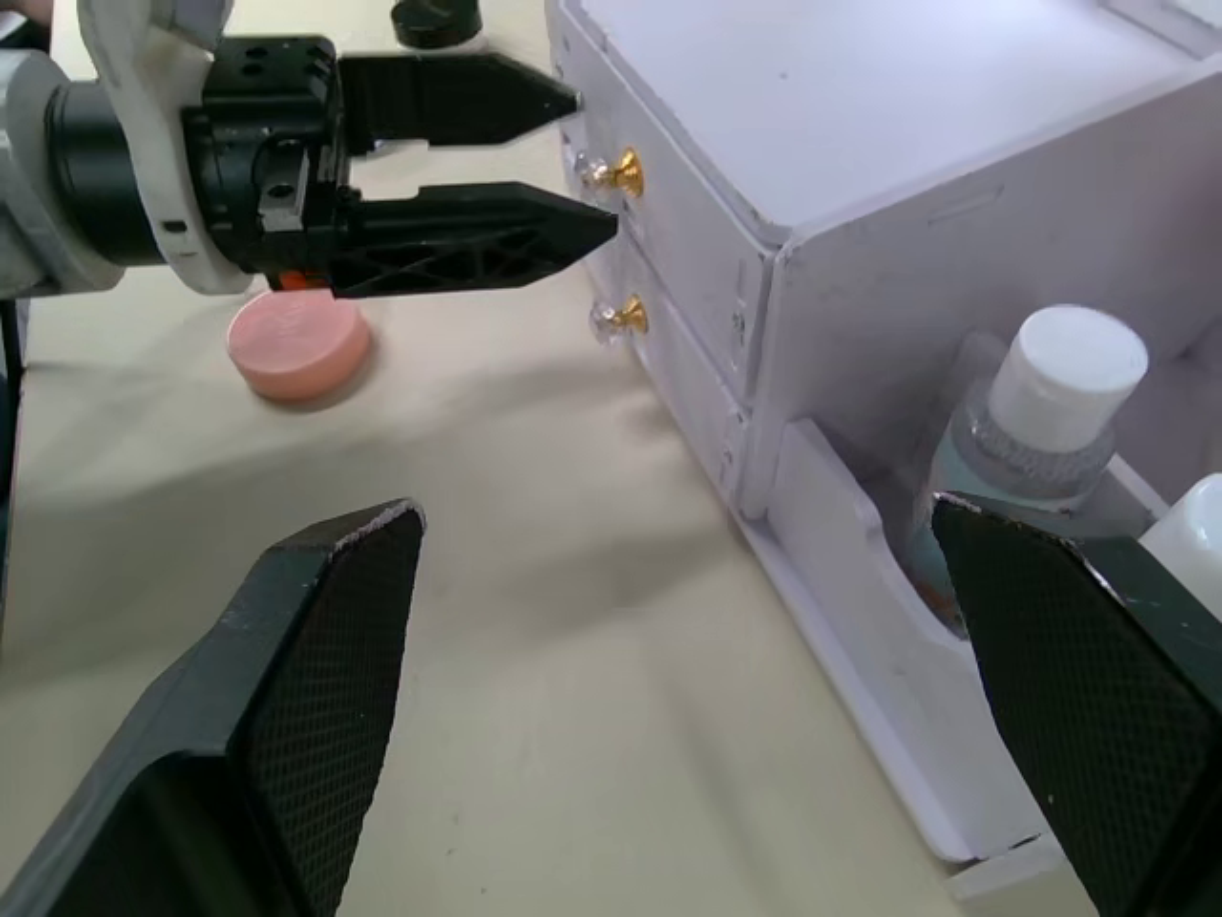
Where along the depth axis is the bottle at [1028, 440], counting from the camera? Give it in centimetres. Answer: Depth: 14.6 cm.
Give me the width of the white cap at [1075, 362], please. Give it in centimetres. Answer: That'd be about 2.3 cm.
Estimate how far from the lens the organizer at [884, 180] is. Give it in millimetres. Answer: Somewhere near 150 mm.
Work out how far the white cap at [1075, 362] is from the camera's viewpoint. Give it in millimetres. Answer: Depth: 135 mm.
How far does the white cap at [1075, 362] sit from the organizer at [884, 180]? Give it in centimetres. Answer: approx 5.1 cm
